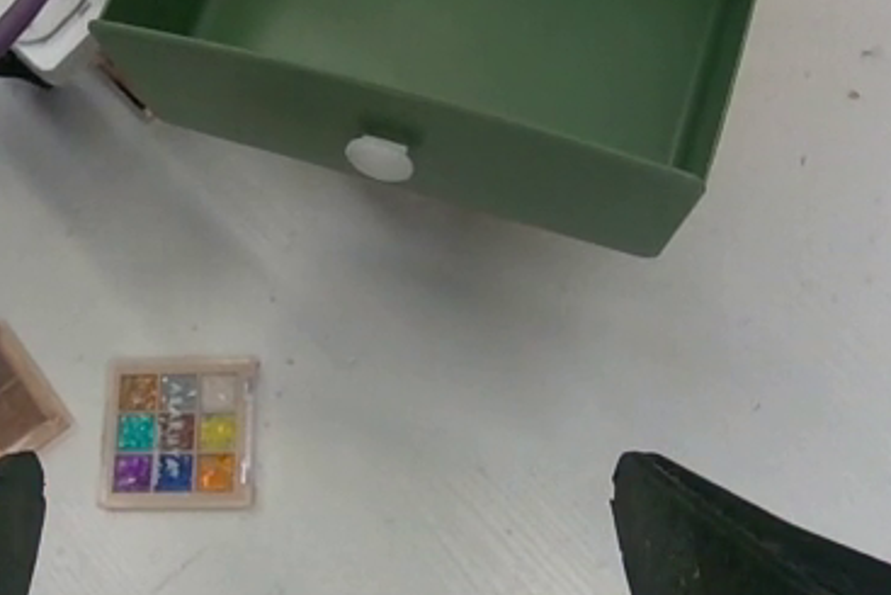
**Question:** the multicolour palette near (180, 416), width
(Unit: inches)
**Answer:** around 2.7 inches

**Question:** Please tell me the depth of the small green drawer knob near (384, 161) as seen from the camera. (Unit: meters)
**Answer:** around 0.288 meters

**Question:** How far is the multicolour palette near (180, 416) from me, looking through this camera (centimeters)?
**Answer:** around 44.4 centimeters

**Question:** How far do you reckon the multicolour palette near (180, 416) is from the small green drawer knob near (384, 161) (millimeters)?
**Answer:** around 201 millimeters

